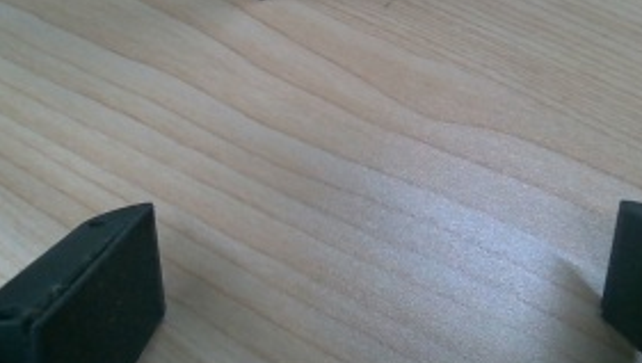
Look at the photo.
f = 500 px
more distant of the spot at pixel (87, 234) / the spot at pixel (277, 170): The spot at pixel (277, 170).
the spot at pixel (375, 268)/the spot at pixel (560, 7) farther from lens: The spot at pixel (560, 7).
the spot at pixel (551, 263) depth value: 0.101 m.
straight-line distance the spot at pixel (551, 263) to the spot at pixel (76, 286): 0.087 m.
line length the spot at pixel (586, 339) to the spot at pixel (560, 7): 0.091 m.
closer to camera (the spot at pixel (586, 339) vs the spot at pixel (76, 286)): The spot at pixel (76, 286).
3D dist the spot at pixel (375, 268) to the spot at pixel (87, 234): 0.055 m.
